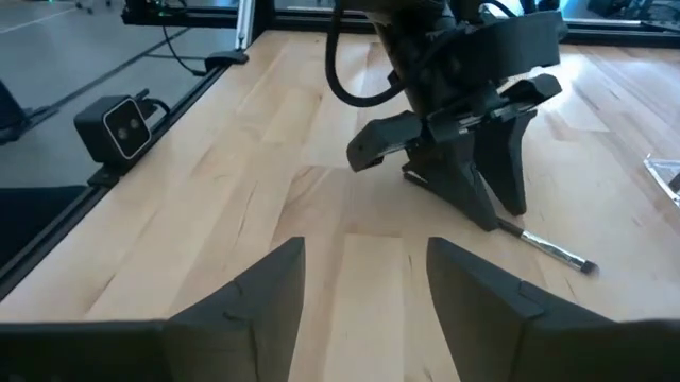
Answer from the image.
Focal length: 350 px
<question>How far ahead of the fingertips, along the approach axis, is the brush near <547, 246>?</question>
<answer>12.0 centimetres</answer>
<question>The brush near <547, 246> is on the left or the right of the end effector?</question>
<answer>Right</answer>
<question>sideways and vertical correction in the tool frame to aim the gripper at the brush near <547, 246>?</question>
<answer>14.0 centimetres to the right / 6.6 centimetres down</answer>
